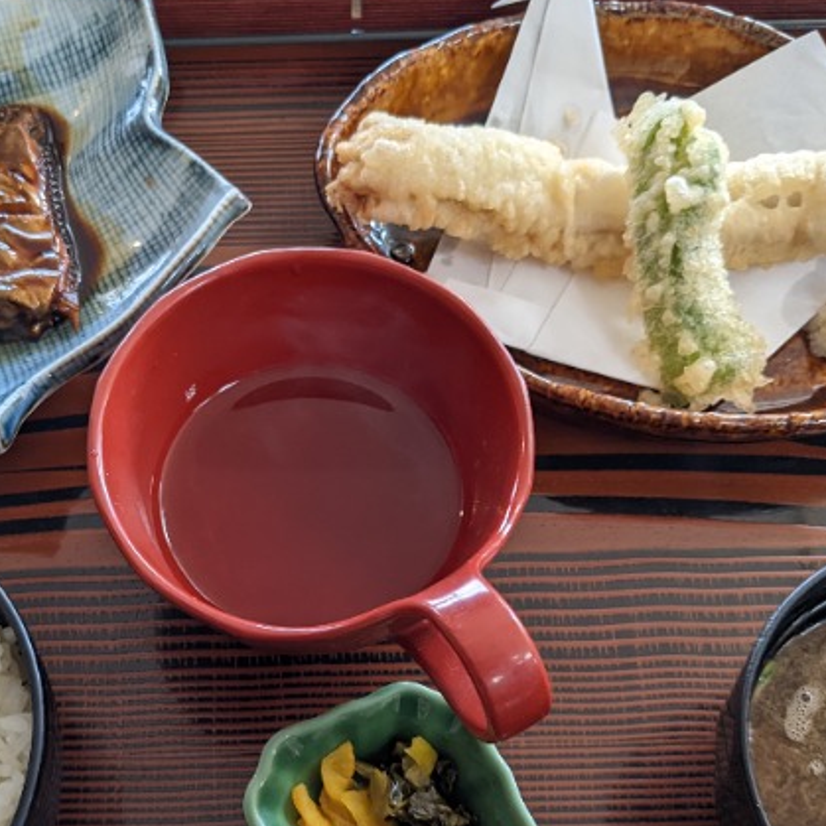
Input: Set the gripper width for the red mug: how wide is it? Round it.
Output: Roughly 10 cm.
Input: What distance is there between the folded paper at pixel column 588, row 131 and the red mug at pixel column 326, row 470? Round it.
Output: roughly 16 cm
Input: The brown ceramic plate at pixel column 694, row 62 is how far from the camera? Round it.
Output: Its depth is about 41 cm.
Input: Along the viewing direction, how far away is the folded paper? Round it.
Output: It's about 41 cm away.
